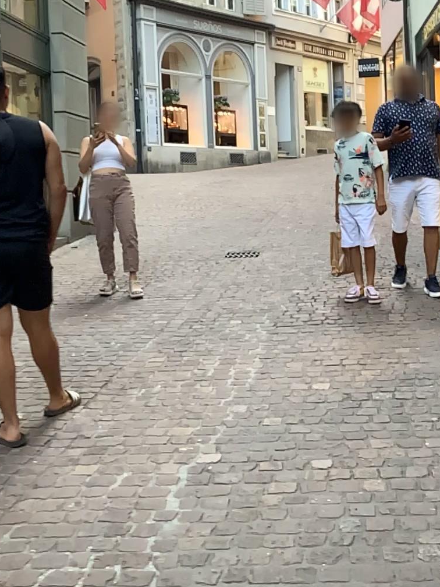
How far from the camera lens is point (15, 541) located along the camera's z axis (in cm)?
315

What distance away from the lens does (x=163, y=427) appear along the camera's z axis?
4165mm

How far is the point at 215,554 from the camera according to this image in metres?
2.94

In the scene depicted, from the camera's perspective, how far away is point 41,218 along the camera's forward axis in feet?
13.6

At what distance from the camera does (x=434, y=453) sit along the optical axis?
3596 mm

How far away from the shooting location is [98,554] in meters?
3.01

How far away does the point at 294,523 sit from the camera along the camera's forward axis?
3.10 metres

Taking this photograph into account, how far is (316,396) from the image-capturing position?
4433 millimetres

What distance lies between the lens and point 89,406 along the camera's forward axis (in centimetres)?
454
